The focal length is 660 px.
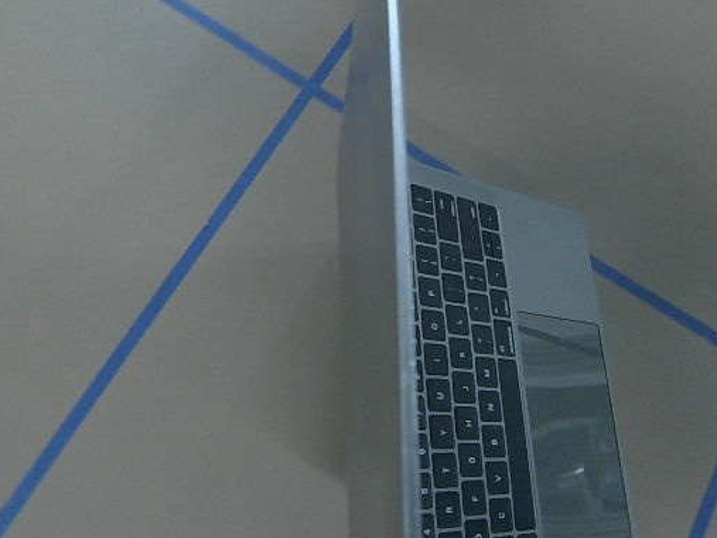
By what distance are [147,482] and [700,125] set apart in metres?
0.502

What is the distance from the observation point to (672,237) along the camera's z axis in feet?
1.681

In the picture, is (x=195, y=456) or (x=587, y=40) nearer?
(x=195, y=456)

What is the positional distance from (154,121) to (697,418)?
1.469 feet

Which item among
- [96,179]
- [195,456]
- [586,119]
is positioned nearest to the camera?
[195,456]

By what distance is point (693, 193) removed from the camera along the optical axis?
1.723 ft

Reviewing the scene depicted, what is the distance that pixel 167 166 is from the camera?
467mm

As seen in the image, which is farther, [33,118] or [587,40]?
[587,40]

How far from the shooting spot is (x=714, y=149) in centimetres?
53.8

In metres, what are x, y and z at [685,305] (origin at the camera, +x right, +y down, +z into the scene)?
(0.246, 0.027, 0.499)

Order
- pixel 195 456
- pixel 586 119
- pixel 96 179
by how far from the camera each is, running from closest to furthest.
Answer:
pixel 195 456
pixel 96 179
pixel 586 119

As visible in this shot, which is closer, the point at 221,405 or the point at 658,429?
the point at 221,405

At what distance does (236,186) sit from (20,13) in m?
0.205

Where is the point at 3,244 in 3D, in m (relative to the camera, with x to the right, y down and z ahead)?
(-0.237, -0.017, 0.433)

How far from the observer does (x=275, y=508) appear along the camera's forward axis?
424mm

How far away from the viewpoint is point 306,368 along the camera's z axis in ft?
1.468

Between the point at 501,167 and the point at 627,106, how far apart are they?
5.09 inches

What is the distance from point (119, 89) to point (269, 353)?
0.731 feet

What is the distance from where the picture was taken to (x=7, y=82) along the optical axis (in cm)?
46.0

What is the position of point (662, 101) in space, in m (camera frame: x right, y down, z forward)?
(0.251, -0.138, 0.542)

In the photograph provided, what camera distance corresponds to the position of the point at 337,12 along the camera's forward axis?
0.518 metres

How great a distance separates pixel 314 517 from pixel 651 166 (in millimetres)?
369

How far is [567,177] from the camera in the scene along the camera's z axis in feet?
1.674
